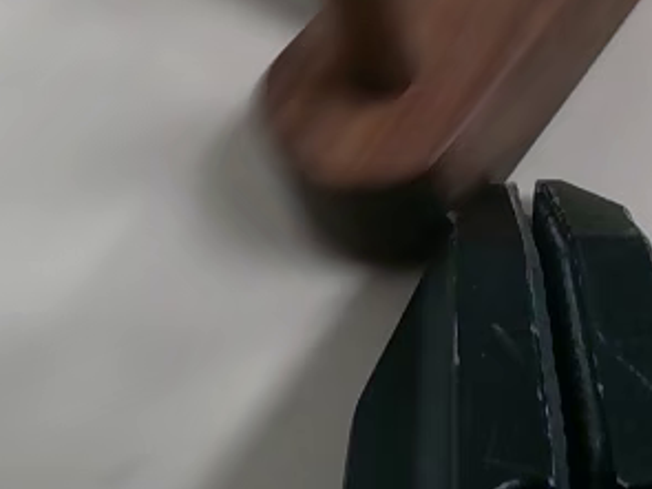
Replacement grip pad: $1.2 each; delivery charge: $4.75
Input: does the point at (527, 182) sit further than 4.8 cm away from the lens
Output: yes
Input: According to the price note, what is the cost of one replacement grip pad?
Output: $1.2 each
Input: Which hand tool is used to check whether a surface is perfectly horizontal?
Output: A spirit level
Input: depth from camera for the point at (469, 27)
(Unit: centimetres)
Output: About 9.9 cm.
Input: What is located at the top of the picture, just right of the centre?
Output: It is a brown, wood-like piece with a rounded end, though its exact identity is unclear.
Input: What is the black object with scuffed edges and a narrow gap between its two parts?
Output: It is the gripper of the device carrying the camera.
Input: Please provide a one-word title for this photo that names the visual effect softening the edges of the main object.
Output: Blur
